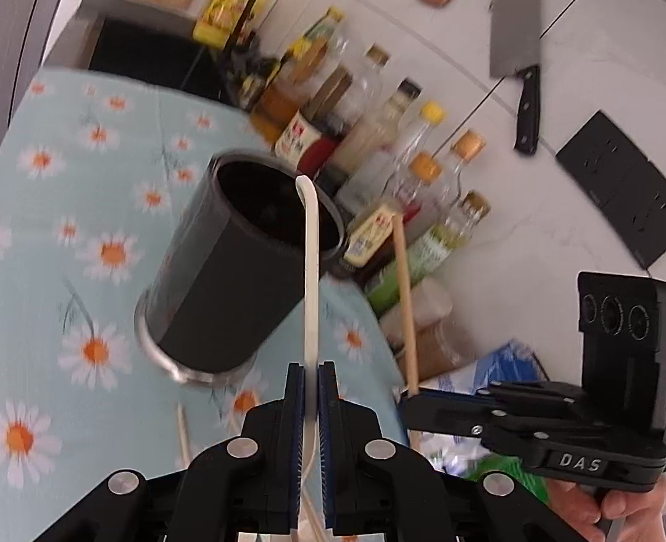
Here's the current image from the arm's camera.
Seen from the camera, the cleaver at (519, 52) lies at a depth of 40.5 centimetres.
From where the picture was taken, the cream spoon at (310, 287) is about 14.1 centimetres away.
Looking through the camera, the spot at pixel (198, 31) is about 84.5 centimetres away.
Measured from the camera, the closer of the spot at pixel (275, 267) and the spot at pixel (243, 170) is the spot at pixel (275, 267).
